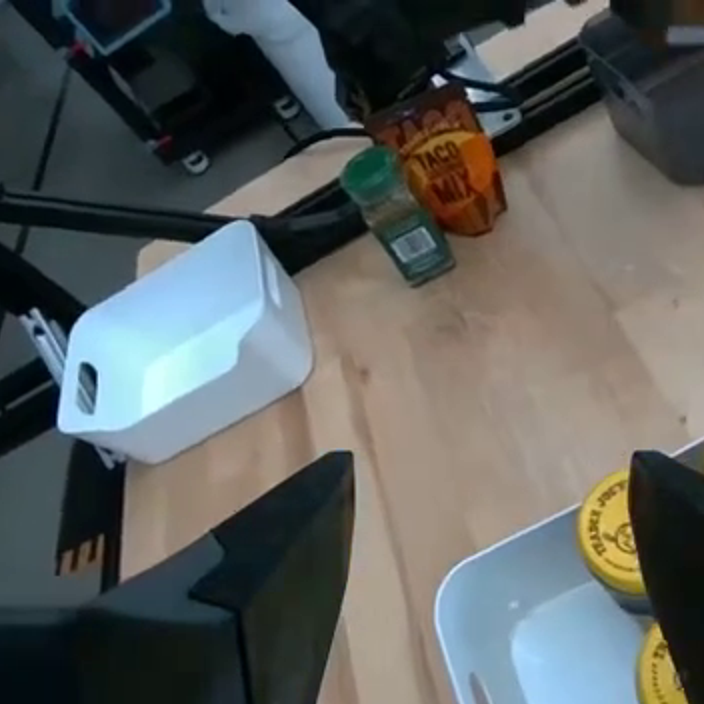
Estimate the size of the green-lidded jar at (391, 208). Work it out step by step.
Physical span ≈ 11.0 cm
Edges: (359, 152), (431, 277)
Apparent span = sqrt((431 - 359)^2 + (277 - 152)^2) = 144 px
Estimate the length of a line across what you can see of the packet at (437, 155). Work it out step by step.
Physical span ≈ 11.8 cm
Edges: (410, 98), (476, 235)
Apparent span = sqrt((476 - 410)^2 + (235 - 98)^2) = 152 px
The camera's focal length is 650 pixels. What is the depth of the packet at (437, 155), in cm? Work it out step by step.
Distance from the camera = focal length * physical span / apparent span = 650 * 11.8 / 152 = 50.5 cm
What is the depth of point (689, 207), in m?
0.453
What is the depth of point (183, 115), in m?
2.496
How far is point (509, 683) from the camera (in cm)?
32.0
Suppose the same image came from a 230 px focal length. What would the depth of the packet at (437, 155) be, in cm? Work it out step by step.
Distance from the camera = focal length * physical span / apparent span = 230 * 11.8 / 152 = 17.9 cm
